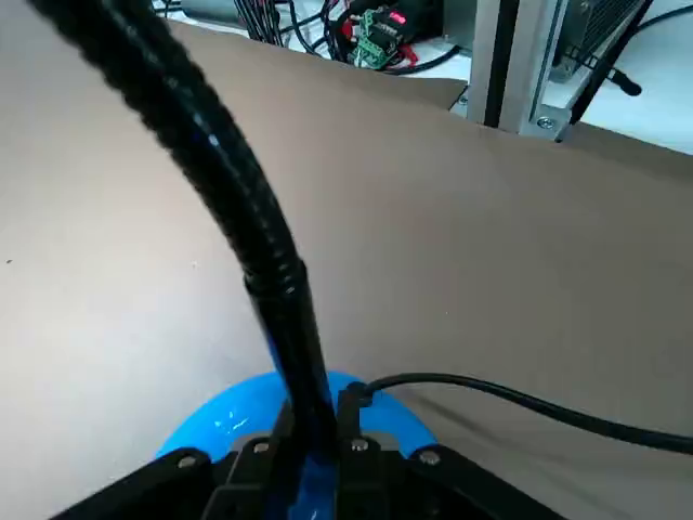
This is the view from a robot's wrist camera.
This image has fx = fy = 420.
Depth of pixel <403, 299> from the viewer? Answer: 22.7 centimeters
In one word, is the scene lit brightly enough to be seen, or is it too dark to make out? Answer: Bright
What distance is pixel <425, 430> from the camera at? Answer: 17.7 centimeters
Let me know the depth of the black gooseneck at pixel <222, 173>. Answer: 5.9 centimeters
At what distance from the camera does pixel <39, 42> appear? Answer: 51.4 centimeters
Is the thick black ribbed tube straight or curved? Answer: Curved
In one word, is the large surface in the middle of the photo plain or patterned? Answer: Plain
